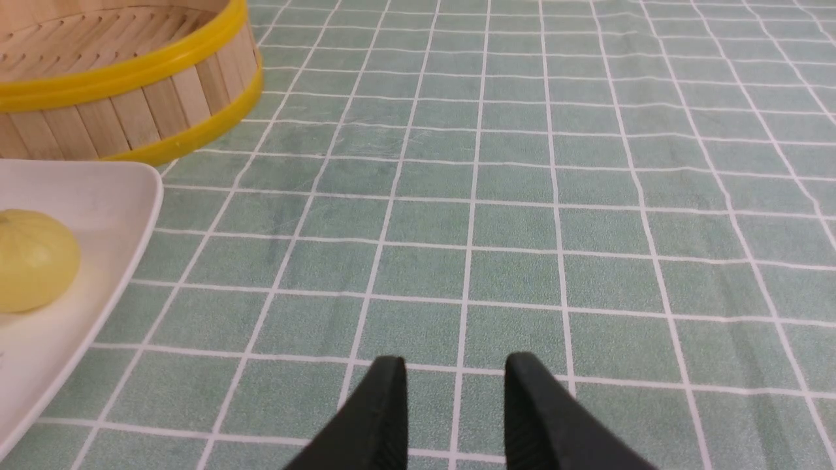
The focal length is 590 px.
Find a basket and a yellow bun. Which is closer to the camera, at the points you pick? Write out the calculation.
Basket: at (130, 98), depth ≈ 34.9 cm
Yellow bun: at (32, 260), depth ≈ 26.6 cm
Depths: 26.6 < 34.9
Answer: yellow bun
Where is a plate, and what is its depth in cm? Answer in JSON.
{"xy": [130, 215], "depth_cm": 32.4}
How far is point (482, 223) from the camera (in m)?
0.333
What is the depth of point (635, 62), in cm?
47.5
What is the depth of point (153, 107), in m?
0.360
